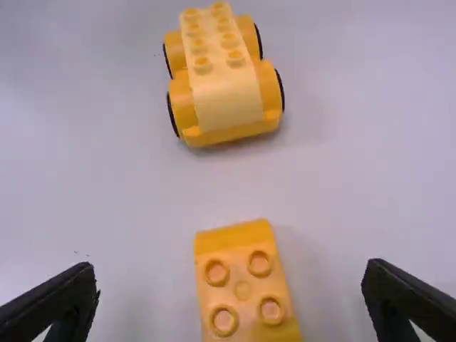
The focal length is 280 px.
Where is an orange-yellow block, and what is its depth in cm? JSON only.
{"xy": [246, 306], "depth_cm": 9.3}
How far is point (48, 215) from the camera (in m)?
0.15
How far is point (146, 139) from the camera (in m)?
0.17
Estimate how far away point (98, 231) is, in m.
0.14
